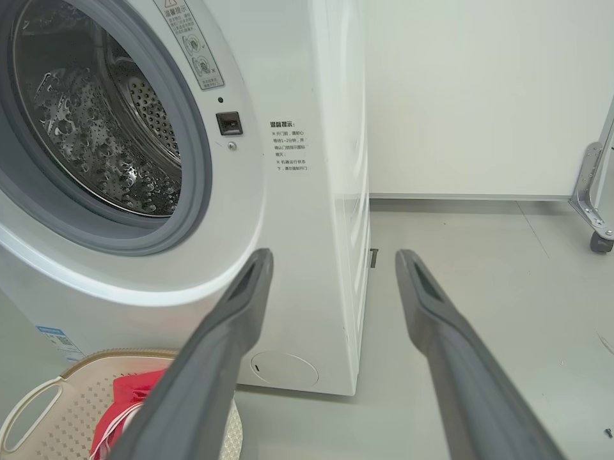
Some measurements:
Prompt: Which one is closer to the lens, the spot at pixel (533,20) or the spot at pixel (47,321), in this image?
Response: Closer: the spot at pixel (47,321)

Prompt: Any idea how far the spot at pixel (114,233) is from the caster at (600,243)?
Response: I'd say 105.7 cm.

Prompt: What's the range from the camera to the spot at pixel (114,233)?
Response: Roughly 44.8 cm.

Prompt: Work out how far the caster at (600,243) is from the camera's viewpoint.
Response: Around 74.6 cm.

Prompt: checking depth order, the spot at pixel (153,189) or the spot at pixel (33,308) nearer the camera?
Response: Closer: the spot at pixel (33,308)

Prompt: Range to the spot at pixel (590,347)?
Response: I'd estimate 55.1 cm.

